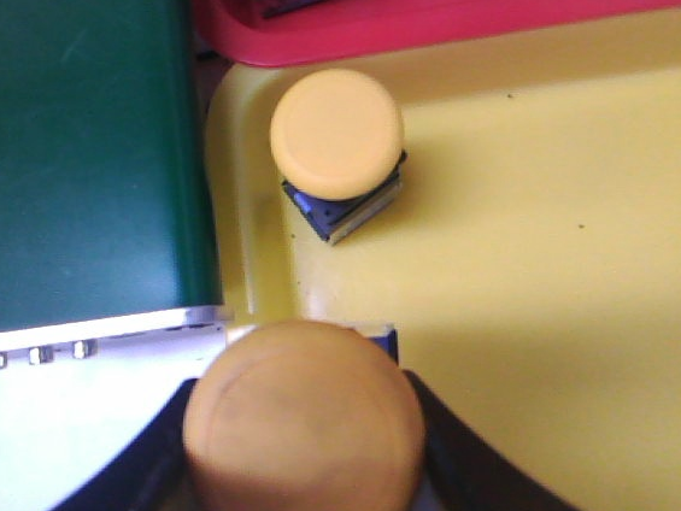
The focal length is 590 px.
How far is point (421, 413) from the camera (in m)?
0.093
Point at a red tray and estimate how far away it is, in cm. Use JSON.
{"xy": [483, 10], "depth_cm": 22.1}
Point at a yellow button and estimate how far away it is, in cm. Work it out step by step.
Pixel: (336, 122)
Edge pixels: (270, 134), (401, 134)
Size in the image = 401 - 270 = 131 px
Actual size ≈ 3.8 cm
Depth = focal length × actual size / size in the image = 590 × 3.8 / 131 = 17.1 cm
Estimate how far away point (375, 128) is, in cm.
17.2
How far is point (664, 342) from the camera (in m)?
0.227
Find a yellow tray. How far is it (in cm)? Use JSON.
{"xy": [523, 260], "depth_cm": 23.5}
